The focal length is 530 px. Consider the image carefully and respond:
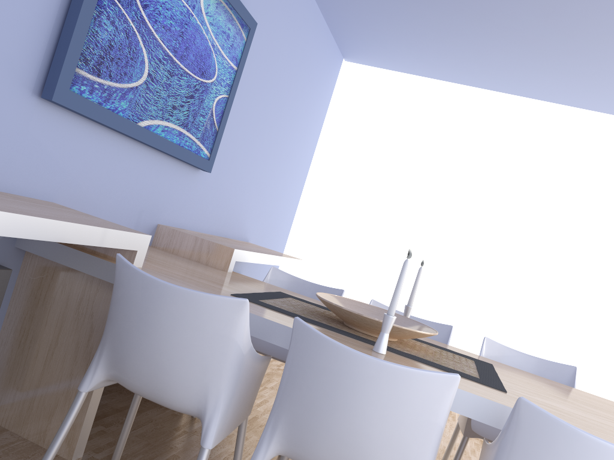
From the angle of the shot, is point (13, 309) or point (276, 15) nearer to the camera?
point (13, 309)

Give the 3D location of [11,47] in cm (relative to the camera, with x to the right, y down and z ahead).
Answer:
(-95, -59, 171)

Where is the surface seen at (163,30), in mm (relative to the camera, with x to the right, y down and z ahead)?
(-618, -861, 2296)

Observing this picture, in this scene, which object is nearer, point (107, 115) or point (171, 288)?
point (171, 288)

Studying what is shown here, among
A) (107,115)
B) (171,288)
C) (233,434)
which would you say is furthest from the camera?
(233,434)

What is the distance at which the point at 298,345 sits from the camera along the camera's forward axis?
139cm

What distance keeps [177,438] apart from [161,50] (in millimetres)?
1691

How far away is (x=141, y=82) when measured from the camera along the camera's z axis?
7.40ft

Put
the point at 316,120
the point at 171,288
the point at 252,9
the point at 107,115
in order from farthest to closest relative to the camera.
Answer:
the point at 316,120
the point at 252,9
the point at 107,115
the point at 171,288

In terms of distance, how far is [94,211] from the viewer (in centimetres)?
231

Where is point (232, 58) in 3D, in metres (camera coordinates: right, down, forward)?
(-0.41, -0.93, 2.90)

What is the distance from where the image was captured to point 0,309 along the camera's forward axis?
1.98 metres

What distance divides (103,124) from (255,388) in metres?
1.20

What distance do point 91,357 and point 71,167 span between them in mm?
753

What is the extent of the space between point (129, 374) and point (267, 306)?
540 mm

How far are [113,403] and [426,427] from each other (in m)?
1.70

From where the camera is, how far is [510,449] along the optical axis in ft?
4.10

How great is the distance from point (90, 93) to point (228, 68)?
1037 millimetres

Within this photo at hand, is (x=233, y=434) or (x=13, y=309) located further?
(x=233, y=434)

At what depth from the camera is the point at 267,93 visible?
3604 mm

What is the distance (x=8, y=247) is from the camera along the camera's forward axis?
1.93 meters

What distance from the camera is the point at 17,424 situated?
1949 mm

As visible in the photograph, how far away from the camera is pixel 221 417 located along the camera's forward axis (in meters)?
1.48
